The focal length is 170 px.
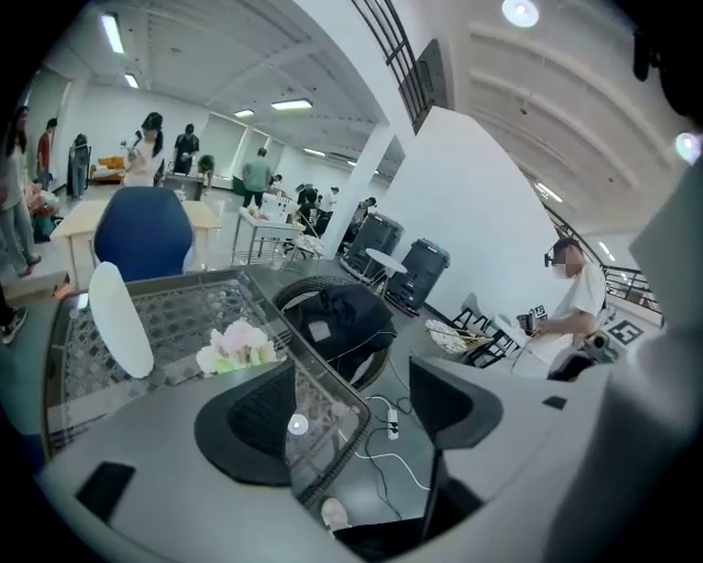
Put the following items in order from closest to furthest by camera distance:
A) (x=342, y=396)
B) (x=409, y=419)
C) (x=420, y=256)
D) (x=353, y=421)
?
(x=353, y=421), (x=342, y=396), (x=409, y=419), (x=420, y=256)

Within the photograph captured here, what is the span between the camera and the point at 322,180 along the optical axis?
5307 mm

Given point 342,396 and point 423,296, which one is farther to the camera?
point 423,296

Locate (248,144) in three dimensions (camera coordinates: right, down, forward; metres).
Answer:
(-3.720, -4.826, 4.349)

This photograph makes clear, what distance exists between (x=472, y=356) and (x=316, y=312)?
2.570 meters

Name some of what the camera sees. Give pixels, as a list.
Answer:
- vase (118,320)

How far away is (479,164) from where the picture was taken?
216.5cm

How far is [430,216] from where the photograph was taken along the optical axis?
9.004ft

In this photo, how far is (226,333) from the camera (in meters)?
0.258

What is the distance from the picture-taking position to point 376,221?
2479 mm

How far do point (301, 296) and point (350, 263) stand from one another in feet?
6.764

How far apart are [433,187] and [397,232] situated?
1.229 meters

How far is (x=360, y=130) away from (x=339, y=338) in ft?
12.121

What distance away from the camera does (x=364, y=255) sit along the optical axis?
8.690 ft

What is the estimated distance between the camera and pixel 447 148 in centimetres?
233.5

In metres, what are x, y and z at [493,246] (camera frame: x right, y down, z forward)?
(2.427, -0.571, 2.341)

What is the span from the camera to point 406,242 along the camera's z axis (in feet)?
9.876

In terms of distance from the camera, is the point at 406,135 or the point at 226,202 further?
the point at 226,202
